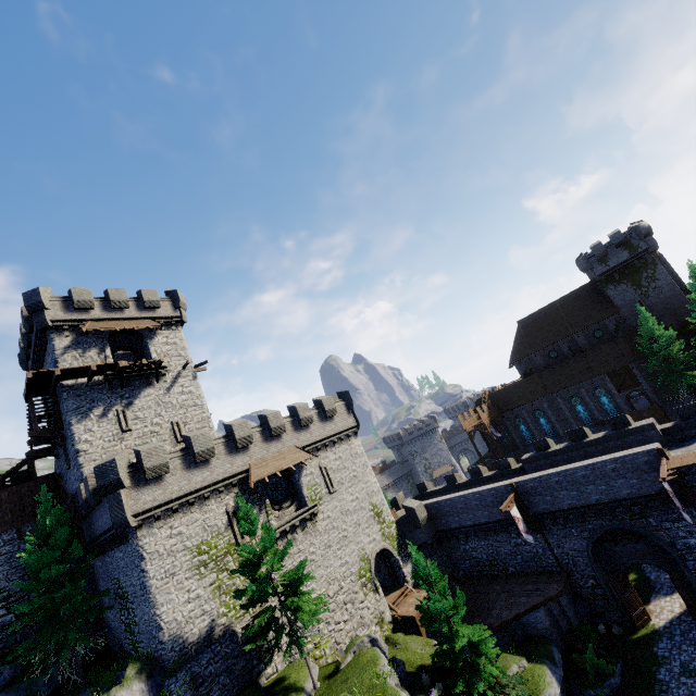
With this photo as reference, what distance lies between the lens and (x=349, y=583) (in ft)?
85.9

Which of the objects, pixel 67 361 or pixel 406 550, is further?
pixel 406 550

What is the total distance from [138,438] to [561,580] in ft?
109

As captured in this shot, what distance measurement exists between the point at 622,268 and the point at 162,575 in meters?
56.1

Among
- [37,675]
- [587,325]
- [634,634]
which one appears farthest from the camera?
[587,325]

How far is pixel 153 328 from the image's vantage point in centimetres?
3166

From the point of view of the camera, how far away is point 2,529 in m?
25.4

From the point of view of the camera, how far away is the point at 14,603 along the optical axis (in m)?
24.2

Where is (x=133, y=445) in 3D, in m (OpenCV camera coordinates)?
(-16.25, 7.36, 26.33)

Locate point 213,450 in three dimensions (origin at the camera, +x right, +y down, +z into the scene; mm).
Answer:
(-9148, 7000, 23703)

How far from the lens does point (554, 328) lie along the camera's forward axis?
5012 centimetres

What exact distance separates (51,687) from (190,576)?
10969mm

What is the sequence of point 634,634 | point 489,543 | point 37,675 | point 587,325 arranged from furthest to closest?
point 587,325
point 489,543
point 634,634
point 37,675

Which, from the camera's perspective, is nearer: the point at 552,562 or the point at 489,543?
the point at 552,562

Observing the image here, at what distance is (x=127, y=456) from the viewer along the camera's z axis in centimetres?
2098

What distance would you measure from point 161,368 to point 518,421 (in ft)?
155

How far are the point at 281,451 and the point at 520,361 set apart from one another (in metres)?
40.6

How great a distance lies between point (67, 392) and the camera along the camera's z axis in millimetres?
25312

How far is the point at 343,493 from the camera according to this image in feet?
97.5

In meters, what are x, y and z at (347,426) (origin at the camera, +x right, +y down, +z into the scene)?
(-0.05, 7.49, 33.06)

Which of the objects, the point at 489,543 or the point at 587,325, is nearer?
the point at 489,543

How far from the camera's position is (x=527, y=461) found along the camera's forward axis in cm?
3027

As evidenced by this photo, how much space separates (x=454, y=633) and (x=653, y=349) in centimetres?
3524
